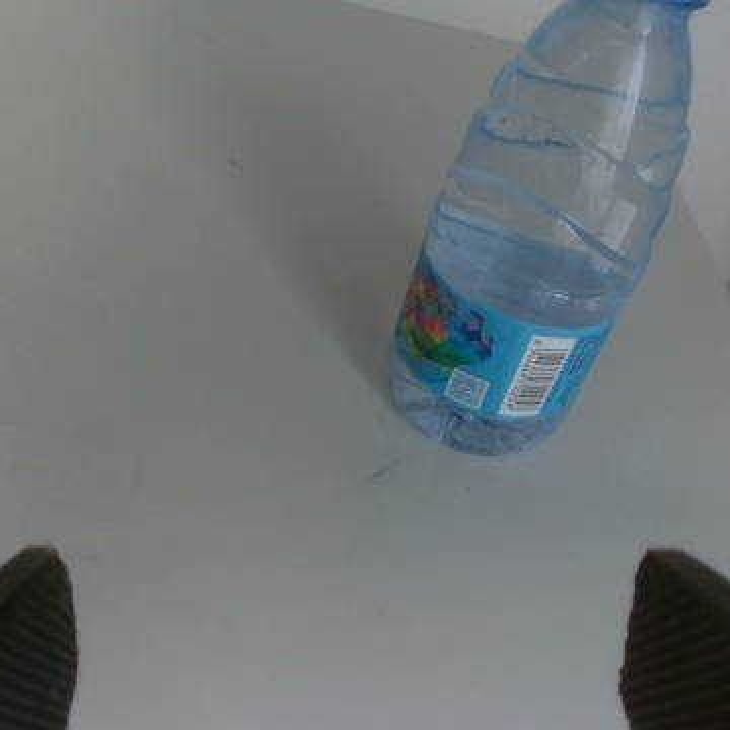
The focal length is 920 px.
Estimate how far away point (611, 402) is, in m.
0.341
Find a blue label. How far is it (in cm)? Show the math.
Pixel: (499, 363)
Opposite edges: (400, 314), (580, 382)
Size in the image = sqrt((580 - 400)^2 + (382 - 314)^2) = 192 px
Actual size: about 6.0 cm
Distance = focal length * actual size / size in the image = 920 * 6.0 / 192 = 28.8 cm
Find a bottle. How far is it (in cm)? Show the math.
Pixel: (554, 199)
Opposite edges: (449, 174), (650, 251)
Size in the image = sqrt((650 - 449)^2 + (251 - 174)^2) = 215 px
Actual size: about 6.1 cm
Distance = focal length * actual size / size in the image = 920 * 6.1 / 215 = 26.1 cm
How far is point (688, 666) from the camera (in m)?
0.100
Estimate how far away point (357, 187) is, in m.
0.418
